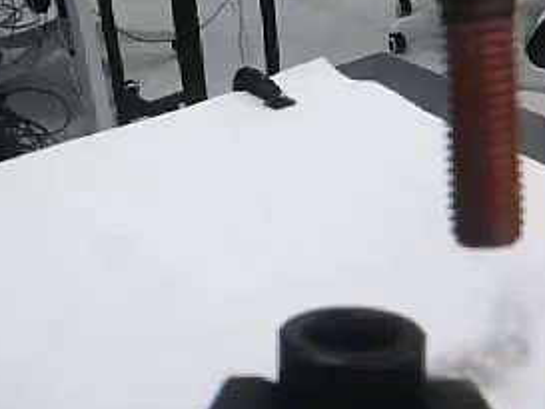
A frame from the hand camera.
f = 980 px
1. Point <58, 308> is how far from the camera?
59.3 cm or so.
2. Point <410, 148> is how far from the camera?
74.5 cm or so.
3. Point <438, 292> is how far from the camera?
57.0 cm or so.
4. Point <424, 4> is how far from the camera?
334.6 cm or so.
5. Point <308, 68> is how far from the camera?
91.3 cm or so.
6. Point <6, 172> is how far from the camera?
76.3 cm or so.
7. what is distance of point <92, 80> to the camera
Estimated at 202.0 cm.
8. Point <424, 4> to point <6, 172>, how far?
Straight line: 276.4 cm.
